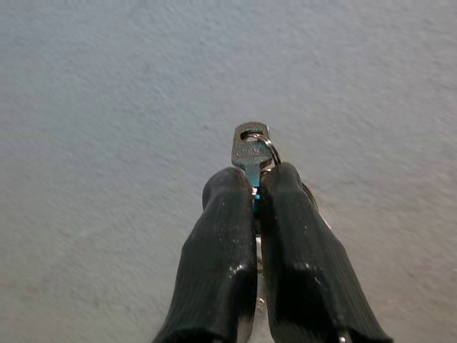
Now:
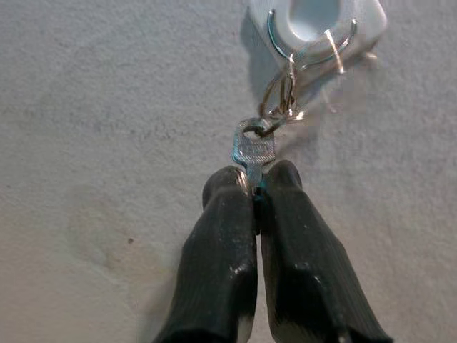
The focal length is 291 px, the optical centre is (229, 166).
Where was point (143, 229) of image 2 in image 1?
out of view
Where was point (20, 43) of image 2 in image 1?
[28, 234]
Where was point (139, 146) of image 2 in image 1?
[135, 321]
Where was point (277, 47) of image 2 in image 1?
hidden
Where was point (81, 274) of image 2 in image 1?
out of view
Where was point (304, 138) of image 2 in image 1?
hidden
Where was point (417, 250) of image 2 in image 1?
out of view
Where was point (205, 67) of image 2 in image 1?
hidden
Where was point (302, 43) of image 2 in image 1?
hidden
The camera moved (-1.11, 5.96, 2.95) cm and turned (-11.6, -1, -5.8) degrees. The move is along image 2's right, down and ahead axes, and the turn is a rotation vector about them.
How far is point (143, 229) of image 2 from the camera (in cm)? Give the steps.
Match in image 1: out of view, so can't triangulate
Estimated depth ≈ 17.0 cm
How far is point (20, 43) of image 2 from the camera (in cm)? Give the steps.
Match in image 1: (28, 234)
Lens distortion: small
With the camera's turn undone = (28, 234) rotated by (11.6, 1, 5.8) degrees = (36, 154)
Parallax in y = 154 - 43 = 111 px
Pixels from centre = 154 - 166 = -12 px
Depth = (focal length · move down - pixels from centre · move ahead) / parallax = (291 · 5.96 - (-12) · 2.95) / 111 = (1734.36 - (-35.4)) / 111 = 1769.76 / 111 = 15.9 cm
